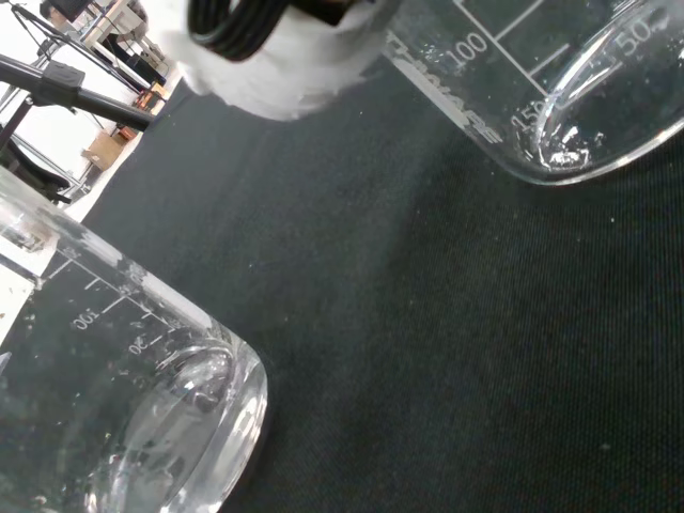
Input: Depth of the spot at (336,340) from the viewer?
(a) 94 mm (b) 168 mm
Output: b
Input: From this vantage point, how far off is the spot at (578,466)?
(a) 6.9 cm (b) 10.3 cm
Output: b
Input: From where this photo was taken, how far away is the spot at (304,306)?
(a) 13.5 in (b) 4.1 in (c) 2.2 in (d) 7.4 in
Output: d
